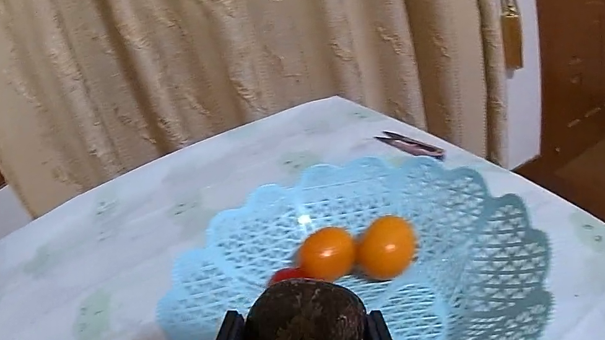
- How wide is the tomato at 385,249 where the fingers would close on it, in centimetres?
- Just about 3.4 cm.
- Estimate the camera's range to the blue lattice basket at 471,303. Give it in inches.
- About 8.0 in from the camera.
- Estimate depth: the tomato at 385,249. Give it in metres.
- The depth is 0.231 m.
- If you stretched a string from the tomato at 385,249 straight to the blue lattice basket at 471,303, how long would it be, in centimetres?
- I'd say 6.3 cm.
